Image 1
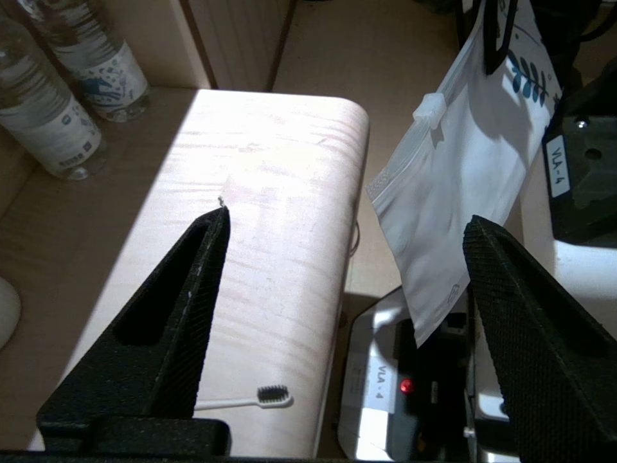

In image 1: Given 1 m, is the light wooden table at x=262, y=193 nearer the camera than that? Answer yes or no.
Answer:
Yes.
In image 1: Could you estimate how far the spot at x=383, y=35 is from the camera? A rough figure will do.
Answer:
1.73 m.
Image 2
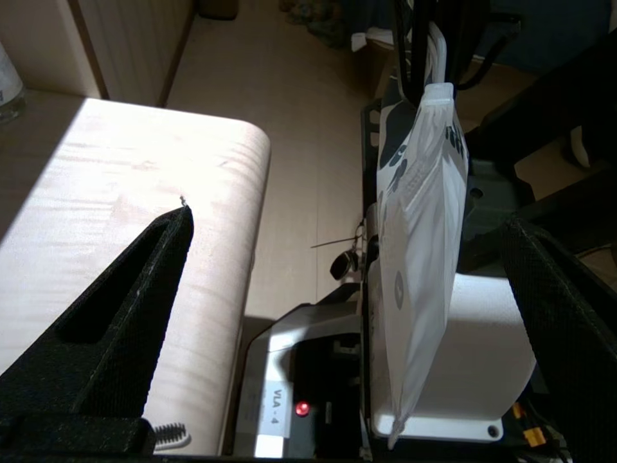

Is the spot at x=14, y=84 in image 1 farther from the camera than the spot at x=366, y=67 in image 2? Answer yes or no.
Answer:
No.
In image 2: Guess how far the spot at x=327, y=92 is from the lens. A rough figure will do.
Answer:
1.72 m.
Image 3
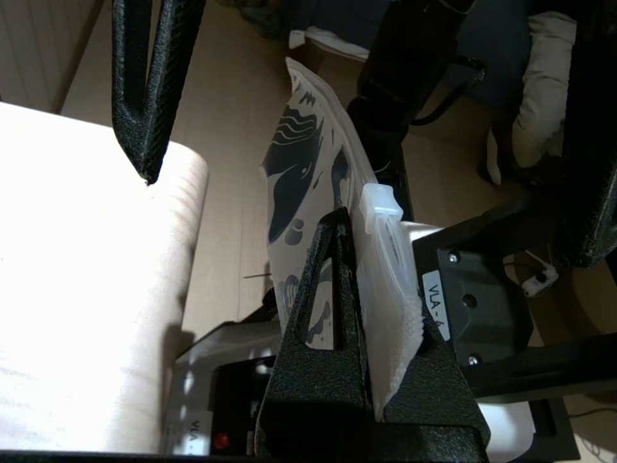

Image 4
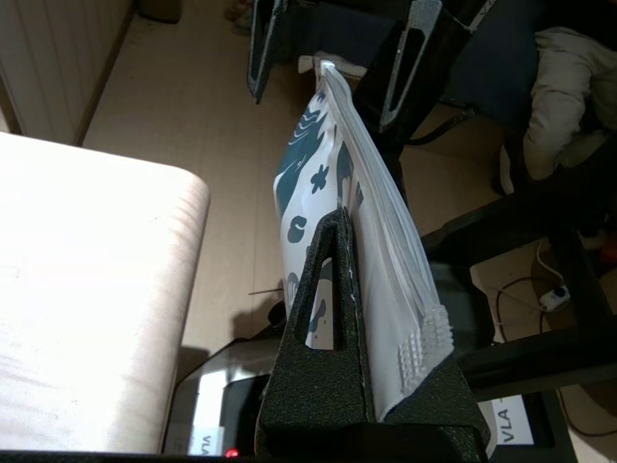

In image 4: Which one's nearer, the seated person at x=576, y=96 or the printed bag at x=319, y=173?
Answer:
The printed bag.
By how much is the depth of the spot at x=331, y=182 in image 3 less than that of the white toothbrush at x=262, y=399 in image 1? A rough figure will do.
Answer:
0.19 m.
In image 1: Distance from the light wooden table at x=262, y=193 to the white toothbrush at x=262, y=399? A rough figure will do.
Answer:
0.20 m.
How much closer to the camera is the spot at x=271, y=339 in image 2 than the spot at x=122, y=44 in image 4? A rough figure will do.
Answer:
0.75 m.
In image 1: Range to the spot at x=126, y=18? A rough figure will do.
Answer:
0.45 m.
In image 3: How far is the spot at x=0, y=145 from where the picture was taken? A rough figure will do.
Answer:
0.35 m.
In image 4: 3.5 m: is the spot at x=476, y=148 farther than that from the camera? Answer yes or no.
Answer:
No.
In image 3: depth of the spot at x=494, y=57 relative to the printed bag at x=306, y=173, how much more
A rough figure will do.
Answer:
1.31 m.
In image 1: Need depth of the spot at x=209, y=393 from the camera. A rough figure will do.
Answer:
0.33 m.
